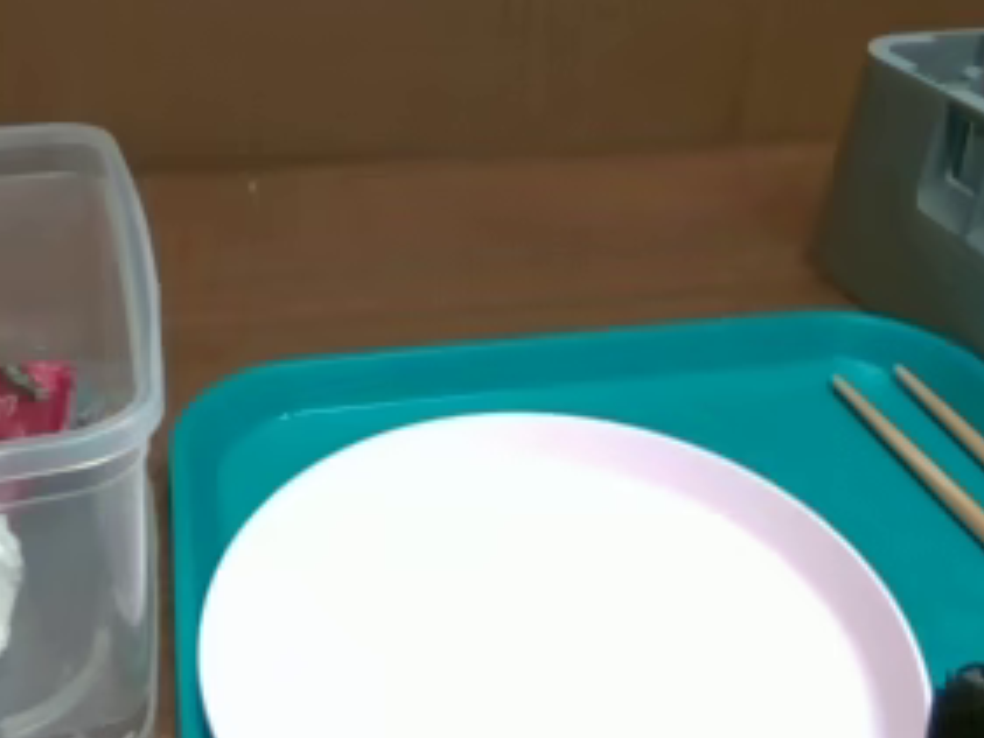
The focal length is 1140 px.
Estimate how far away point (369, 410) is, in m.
0.416
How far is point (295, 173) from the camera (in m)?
0.613
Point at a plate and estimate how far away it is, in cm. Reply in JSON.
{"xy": [569, 683], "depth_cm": 30.2}
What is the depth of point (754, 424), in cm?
41.3
